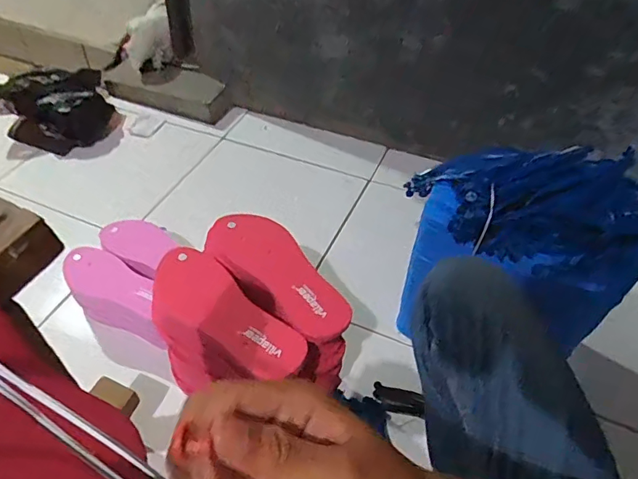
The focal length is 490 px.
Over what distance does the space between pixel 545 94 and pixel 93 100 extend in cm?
101.3

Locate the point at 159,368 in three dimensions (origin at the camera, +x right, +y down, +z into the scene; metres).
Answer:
(-0.264, 0.214, 0.776)

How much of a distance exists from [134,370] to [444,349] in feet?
1.75

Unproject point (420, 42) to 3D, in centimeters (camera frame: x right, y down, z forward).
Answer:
(20.2, -39.6, 104.6)

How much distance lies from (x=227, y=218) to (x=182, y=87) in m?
0.77

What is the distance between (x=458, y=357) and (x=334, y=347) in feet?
0.66

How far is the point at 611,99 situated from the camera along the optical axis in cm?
98.8

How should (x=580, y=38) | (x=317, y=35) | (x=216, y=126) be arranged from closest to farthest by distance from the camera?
(x=580, y=38) → (x=317, y=35) → (x=216, y=126)

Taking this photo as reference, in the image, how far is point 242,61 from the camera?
1.20m

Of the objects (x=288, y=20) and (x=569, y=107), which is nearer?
(x=569, y=107)

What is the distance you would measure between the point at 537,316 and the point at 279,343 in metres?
0.29

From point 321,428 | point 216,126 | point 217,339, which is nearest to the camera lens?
point 321,428

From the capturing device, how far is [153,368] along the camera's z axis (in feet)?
2.55

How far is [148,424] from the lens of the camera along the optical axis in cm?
70.7

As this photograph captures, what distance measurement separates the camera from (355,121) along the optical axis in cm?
120.6

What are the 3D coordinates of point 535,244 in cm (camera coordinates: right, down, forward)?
(25.2, 0.8, 59.3)

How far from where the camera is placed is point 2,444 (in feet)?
0.71

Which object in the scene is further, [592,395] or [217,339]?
[592,395]

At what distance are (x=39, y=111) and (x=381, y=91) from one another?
801 millimetres

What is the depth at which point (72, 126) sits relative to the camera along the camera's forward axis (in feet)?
3.79

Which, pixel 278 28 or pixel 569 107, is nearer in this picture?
pixel 569 107

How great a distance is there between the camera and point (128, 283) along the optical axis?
786mm

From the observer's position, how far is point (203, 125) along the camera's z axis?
125.6cm
